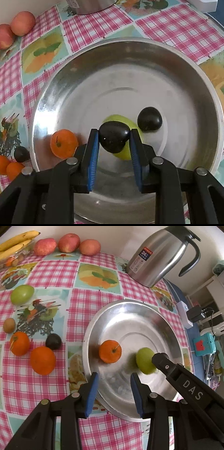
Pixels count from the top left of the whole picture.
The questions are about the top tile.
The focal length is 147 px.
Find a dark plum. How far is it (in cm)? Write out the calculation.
Location: (149, 119)
Edges: (149, 106), (149, 132)
Apparent size = 132 - 106 = 26 px
Physical size ≈ 2.9 cm
Distance from the camera = focal length * physical size / apparent size = 147 * 2.9 / 26 = 16.4 cm
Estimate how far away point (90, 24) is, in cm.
26.7
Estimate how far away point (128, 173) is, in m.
0.157
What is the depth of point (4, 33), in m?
0.306
